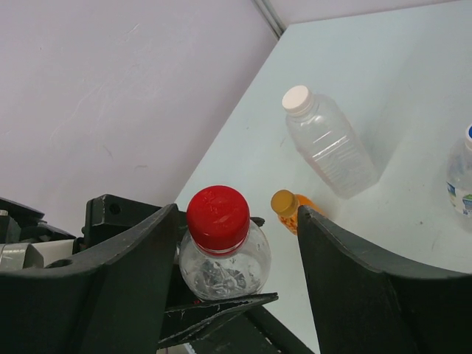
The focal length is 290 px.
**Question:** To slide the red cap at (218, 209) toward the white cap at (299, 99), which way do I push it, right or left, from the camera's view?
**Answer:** right

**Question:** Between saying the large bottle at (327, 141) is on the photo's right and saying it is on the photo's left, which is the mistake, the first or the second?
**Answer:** the second

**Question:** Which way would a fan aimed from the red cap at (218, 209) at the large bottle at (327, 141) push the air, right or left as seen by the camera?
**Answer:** right

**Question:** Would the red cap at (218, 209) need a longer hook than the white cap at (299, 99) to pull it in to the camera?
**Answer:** no

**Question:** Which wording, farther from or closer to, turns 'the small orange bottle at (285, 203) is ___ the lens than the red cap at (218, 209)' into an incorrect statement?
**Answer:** closer to

